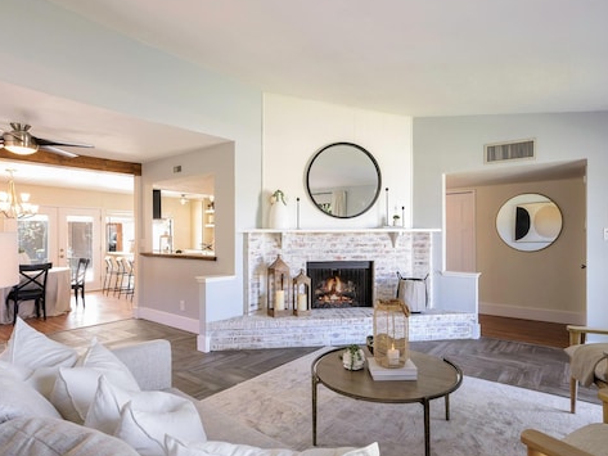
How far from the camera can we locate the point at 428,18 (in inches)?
97.3

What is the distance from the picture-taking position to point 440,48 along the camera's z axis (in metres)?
2.83

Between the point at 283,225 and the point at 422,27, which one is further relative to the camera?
the point at 283,225

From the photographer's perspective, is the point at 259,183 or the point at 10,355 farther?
the point at 259,183

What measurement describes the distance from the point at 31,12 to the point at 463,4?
299cm

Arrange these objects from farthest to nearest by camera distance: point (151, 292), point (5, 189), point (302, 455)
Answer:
point (5, 189) > point (151, 292) > point (302, 455)

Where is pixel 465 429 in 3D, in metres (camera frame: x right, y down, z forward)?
(1.02, 1.27, 2.16)

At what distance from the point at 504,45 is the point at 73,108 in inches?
138

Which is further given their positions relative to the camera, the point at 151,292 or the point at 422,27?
the point at 151,292

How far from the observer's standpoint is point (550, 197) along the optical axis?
489cm

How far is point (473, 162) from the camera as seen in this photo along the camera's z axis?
427cm

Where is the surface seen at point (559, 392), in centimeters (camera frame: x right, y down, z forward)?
(201, 129, 265)

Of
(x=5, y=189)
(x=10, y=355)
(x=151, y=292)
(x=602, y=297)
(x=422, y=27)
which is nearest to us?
(x=10, y=355)

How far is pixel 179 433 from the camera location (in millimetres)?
988

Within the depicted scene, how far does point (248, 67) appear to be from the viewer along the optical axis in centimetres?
355

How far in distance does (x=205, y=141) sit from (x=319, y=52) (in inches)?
67.6

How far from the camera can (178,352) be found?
3.76 m

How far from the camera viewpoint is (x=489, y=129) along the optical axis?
421cm

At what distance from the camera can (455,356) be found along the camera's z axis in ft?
11.5

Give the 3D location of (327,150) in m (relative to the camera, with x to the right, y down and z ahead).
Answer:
(0.30, -0.97, 4.45)

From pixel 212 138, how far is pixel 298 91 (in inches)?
43.7

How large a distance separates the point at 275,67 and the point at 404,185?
214 cm

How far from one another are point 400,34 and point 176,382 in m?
3.33
